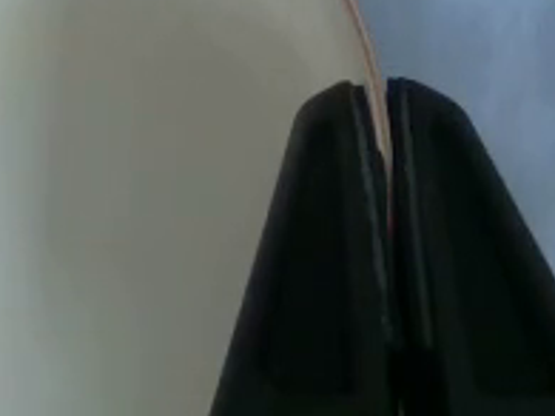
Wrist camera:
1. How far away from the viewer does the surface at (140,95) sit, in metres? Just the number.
0.186
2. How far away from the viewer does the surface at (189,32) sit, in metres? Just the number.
0.180
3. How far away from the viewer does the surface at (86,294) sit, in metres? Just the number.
0.190
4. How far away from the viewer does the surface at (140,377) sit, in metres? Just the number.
0.184
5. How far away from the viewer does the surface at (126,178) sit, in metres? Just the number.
0.188
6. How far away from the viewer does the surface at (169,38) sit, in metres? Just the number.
0.182
